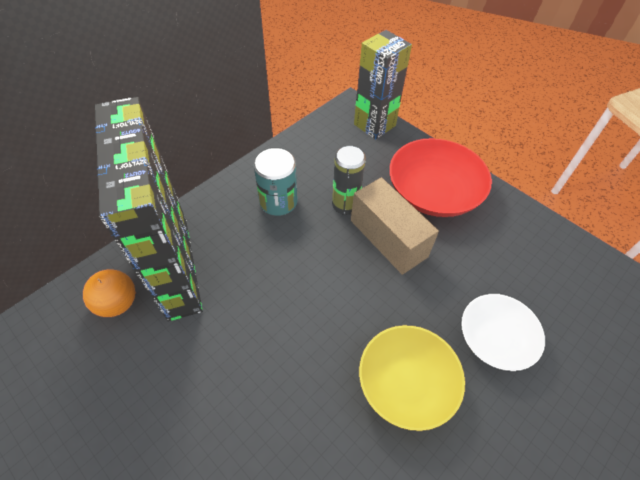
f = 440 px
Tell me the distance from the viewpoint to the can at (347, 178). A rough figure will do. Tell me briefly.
Roughly 762 millimeters.
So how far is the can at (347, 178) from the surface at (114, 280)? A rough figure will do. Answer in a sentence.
It's about 411 millimeters.
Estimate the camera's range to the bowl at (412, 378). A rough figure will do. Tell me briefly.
Approximately 670 millimeters.
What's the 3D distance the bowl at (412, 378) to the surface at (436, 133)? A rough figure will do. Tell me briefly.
Roughly 1612 millimeters in a straight line.
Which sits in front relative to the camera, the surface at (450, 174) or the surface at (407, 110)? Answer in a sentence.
The surface at (450, 174) is nearer.
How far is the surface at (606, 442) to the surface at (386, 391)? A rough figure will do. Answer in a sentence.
I get 315 millimeters.
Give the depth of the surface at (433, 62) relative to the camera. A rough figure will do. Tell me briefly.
Somewhere near 2378 millimeters.
